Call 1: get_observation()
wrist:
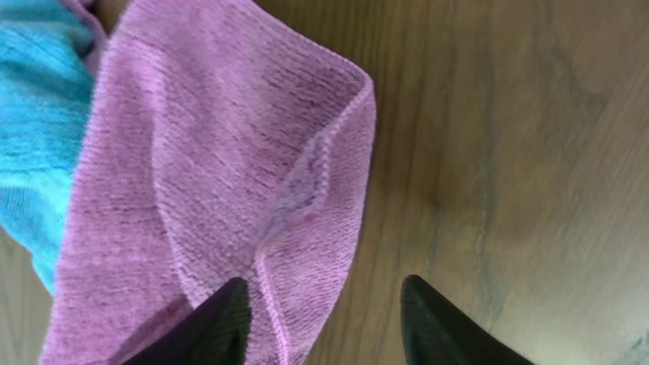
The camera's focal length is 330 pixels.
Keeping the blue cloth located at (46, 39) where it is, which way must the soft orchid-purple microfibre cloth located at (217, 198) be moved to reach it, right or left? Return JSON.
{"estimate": "left"}
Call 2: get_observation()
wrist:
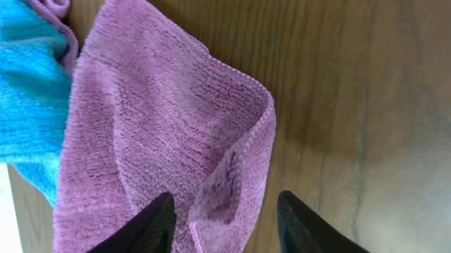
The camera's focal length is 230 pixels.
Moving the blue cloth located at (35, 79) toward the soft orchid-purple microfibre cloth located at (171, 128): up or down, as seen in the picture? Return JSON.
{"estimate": "down"}
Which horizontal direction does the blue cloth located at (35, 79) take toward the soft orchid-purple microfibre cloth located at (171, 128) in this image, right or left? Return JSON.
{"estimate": "right"}
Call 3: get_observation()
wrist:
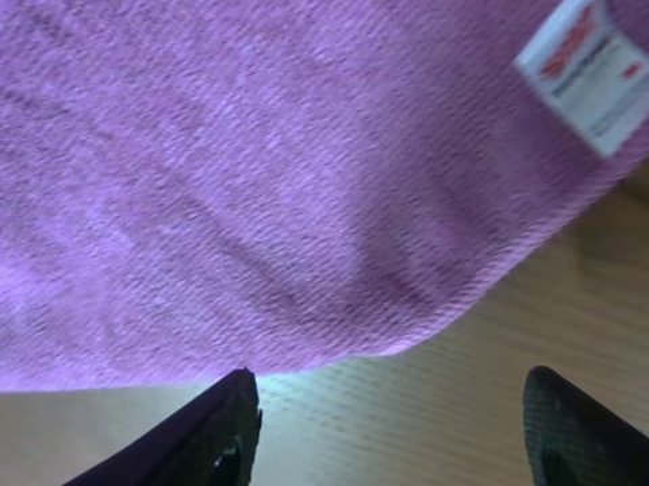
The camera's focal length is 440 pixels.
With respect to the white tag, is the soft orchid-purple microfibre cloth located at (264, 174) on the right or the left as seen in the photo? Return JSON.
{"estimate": "left"}
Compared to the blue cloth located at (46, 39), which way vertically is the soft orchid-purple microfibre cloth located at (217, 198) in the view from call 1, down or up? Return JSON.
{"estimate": "down"}
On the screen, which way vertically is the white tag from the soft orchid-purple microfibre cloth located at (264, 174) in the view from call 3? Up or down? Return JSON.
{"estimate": "up"}
